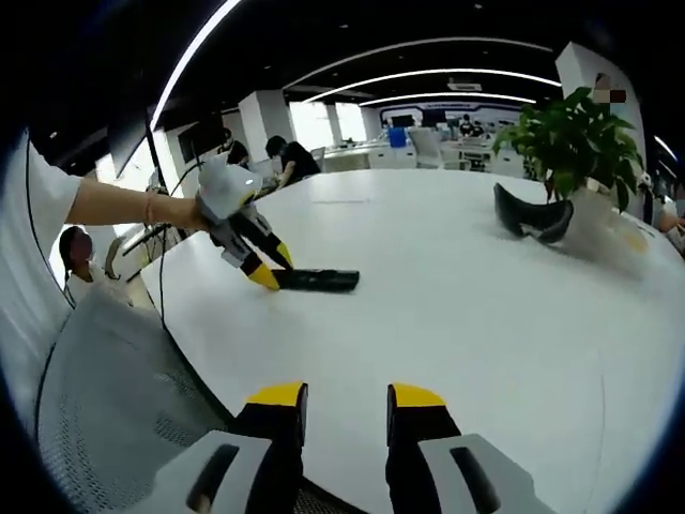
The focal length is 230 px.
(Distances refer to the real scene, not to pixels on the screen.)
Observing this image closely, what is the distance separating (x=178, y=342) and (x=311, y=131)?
564.2 cm

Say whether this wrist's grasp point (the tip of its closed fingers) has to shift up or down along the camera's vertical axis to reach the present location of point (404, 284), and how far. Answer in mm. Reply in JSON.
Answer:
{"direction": "up", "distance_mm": 40}

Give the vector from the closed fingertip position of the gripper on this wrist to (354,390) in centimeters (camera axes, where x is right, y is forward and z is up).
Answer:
(-0.2, 4.8, -4.6)

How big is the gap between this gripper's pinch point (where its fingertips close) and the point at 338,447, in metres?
0.08

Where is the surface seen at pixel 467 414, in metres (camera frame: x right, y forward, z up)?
(0.096, 0.131, -0.112)

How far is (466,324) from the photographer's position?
8.14 inches

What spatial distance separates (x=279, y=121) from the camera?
324.1 centimetres

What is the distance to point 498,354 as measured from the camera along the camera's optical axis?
0.17 m

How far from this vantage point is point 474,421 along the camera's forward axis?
0.407 feet

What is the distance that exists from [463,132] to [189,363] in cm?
598.9

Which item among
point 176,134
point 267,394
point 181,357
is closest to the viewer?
point 267,394

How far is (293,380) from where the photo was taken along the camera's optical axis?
19.3cm

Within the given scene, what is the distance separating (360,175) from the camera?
1033 mm

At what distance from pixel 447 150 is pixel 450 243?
318.8 centimetres

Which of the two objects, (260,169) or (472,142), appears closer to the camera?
(260,169)

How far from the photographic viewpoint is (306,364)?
8.16 inches

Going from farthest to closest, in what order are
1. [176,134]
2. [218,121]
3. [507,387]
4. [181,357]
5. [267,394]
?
[176,134] > [218,121] > [181,357] > [507,387] > [267,394]

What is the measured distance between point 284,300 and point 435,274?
0.687 ft

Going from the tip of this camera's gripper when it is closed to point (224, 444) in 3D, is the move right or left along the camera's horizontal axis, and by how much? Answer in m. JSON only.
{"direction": "left", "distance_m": 0.049}

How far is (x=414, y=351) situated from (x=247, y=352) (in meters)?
0.18

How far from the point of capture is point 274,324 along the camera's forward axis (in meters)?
0.27

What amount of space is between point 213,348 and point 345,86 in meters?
5.67

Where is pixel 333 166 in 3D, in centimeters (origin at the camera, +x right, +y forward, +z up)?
(-15.7, 299.6, 153.0)

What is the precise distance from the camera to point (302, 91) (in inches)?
146.49

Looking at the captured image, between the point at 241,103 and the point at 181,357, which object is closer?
the point at 181,357

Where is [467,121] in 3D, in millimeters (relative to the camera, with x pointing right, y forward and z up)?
(2925, 3865, 3595)

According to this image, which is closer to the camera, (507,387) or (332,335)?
(507,387)
